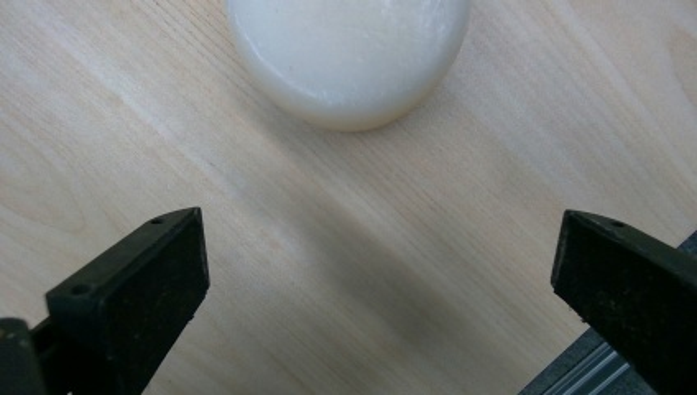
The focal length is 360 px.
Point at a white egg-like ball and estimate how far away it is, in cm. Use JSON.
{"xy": [347, 60], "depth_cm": 8.8}
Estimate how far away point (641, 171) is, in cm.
12.8
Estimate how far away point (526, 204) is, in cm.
13.1
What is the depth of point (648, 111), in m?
0.12
